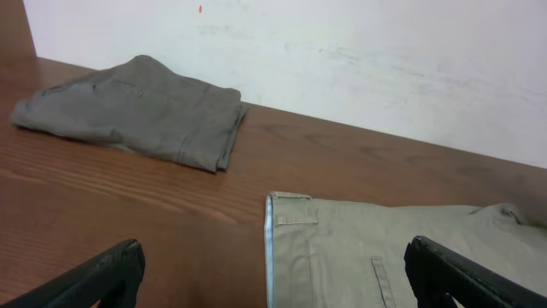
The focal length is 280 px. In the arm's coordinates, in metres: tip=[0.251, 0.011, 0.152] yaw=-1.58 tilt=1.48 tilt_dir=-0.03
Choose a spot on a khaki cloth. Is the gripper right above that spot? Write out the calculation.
Khaki cloth: pixel (338, 239)
Spot straight below the gripper: below the picture
Error right in the picture ≈ 0.113 m
Error up in the picture ≈ 0.162 m
Picture right, in the arm's axes = (cos(yaw), sin(yaw)) = (cos(-1.58), sin(-1.58)) = (-0.009, -1.000)
Picture up, in the arm's axes = (-sin(yaw), cos(yaw)) = (1.000, -0.009)
Move = error right × picture right + error up × picture up = 0.113 × (-0.009, -1.000) + 0.162 × (1.000, -0.009) = (0.161, -0.114) m
Target = tip + move = (0.251, 0.011) + (0.161, -0.114) = (0.412, -0.103) m
Distance to move = √(0.161² + (-0.114)²) = 0.197 m
Lined up (within 0.02 m)? 0.197 ≥ 0.02, so no
